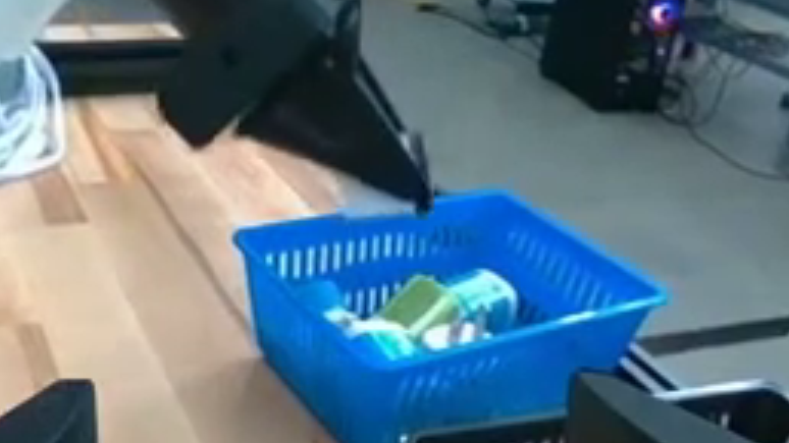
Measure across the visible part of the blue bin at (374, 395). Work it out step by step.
Real span ≈ 16.4 cm
Edge pixels: (265, 356), (646, 279)
Span in pixels = √((646 − 265)² + (356 − 279)²) = 389 px
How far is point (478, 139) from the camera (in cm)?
316.1
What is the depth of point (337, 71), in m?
0.349
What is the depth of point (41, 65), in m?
0.656
